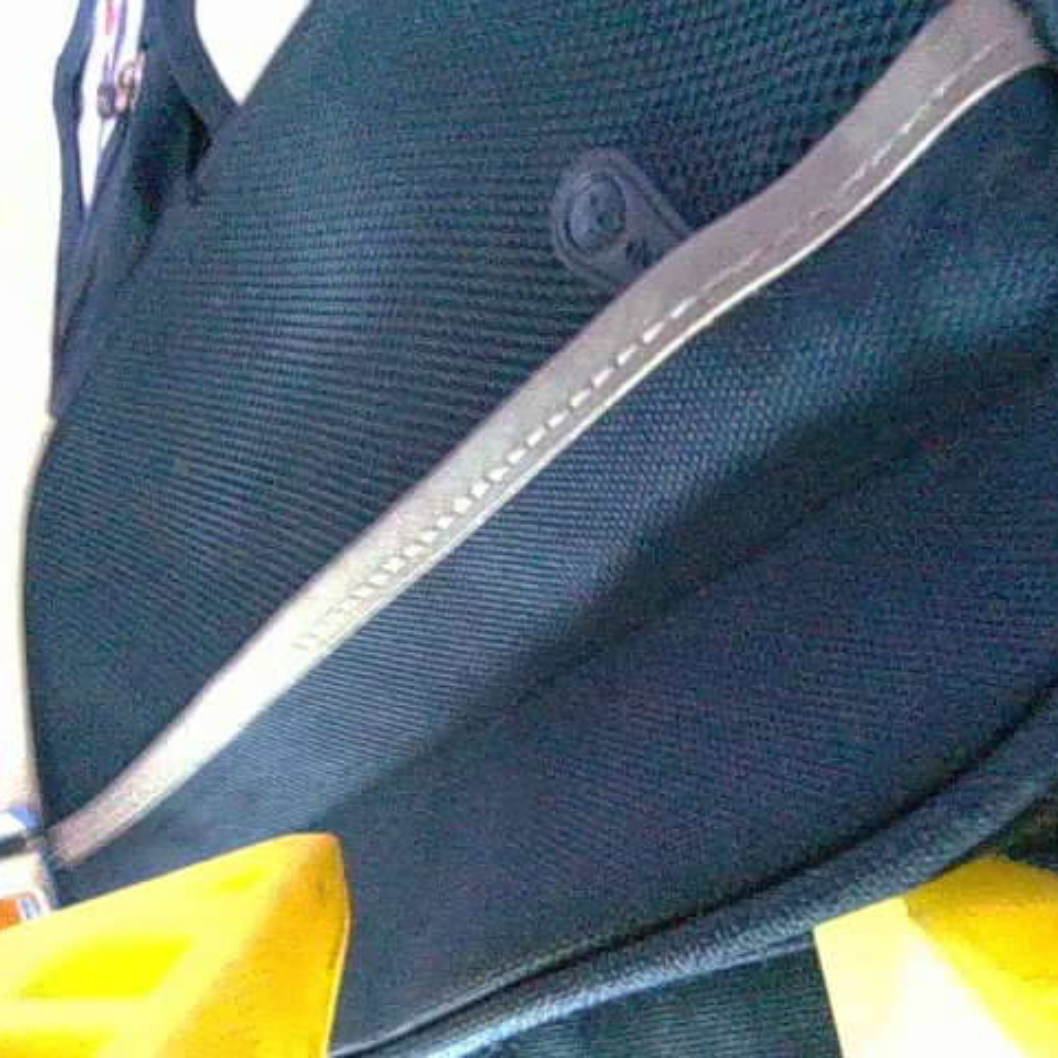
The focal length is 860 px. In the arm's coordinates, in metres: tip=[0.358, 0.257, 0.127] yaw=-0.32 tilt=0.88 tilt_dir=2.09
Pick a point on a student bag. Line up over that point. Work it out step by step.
Student bag: at (622, 552)
Where the gripper would land: (622, 851)
Offset right in the picture ≈ 0.000 m
Offset up in the picture ≈ 0.035 m
Picture right, in the arm's axes = (cos(yaw), sin(yaw)) = (cos(-0.32), sin(-0.32)) = (0.949, -0.315)
Picture up, in the arm's axes = (-sin(yaw), cos(yaw)) = (0.315, 0.949)
Move = offset right × picture right + offset up × picture up = 0.000 × (0.949, -0.315) + 0.035 × (0.315, 0.949) = (0.011, 0.033) m
Target = tip + move = (0.358, 0.257) + (0.011, 0.033) = (0.369, 0.290) m
Length of the move = √(0.011² + 0.033²) = 0.035 m
Lined up to begin with (within 0.02 m)? 0.035 ≥ 0.02, so no
